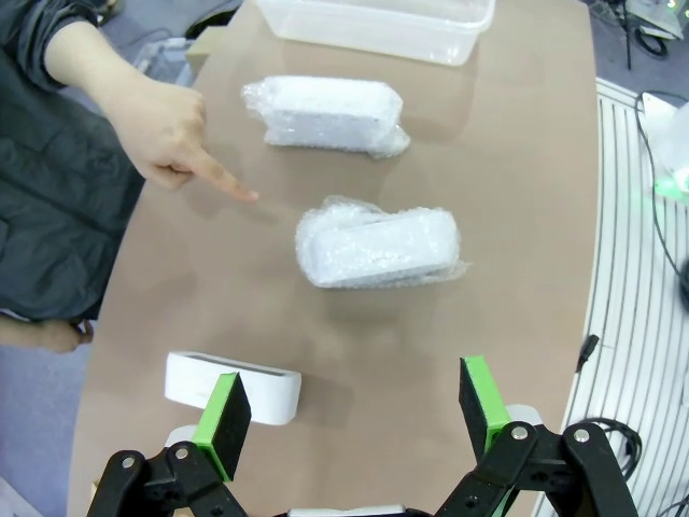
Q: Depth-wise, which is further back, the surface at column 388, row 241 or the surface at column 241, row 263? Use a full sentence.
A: Of the surface at column 388, row 241 and the surface at column 241, row 263, the more remote from the camera is the surface at column 241, row 263.
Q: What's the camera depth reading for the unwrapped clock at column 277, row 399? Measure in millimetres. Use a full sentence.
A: The unwrapped clock at column 277, row 399 lies at roughly 348 mm from the camera.
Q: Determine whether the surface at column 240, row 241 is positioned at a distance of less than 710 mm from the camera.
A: yes
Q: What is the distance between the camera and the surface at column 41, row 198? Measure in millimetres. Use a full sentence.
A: The surface at column 41, row 198 is at a depth of 419 mm.
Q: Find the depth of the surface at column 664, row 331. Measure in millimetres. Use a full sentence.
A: The depth of the surface at column 664, row 331 is 507 mm.
